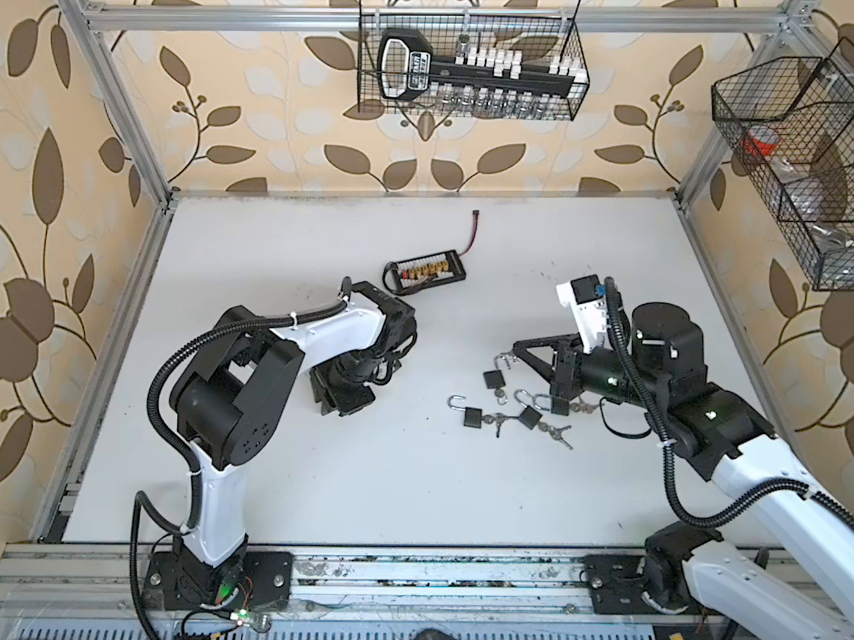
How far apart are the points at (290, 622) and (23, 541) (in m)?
0.443
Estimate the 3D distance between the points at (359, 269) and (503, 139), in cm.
41.4
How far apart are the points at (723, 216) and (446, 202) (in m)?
0.581
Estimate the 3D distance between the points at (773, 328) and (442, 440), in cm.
63.7
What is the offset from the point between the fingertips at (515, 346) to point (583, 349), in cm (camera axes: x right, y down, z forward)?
6.5, -1.0, -8.0
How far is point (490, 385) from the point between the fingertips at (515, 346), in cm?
21.5
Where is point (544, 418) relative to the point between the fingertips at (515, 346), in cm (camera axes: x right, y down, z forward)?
8.3, 14.6, 15.6
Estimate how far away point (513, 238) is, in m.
1.158
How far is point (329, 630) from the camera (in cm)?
72.0
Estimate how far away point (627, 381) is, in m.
0.636
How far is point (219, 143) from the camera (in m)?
1.163
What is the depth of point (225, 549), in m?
0.637
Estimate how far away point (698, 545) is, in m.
0.646
